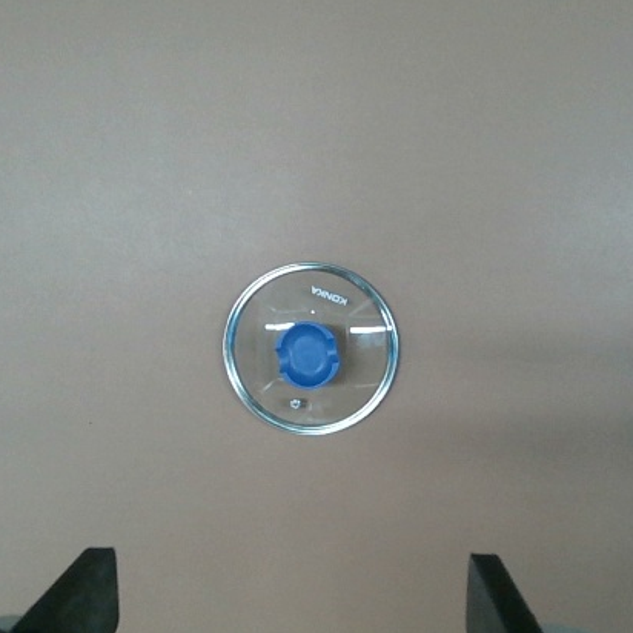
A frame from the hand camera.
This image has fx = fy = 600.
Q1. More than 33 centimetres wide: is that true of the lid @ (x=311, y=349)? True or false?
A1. False

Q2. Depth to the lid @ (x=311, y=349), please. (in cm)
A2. 53.7 centimetres

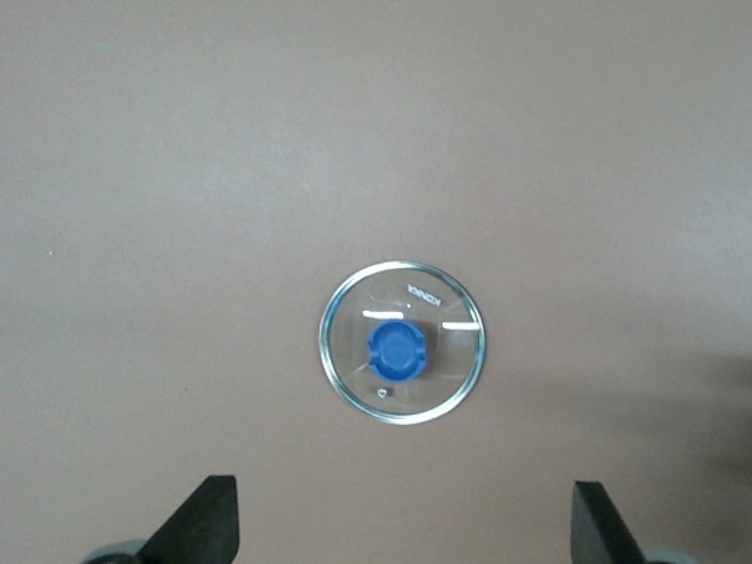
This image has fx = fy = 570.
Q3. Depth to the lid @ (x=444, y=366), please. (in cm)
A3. 59.8 centimetres

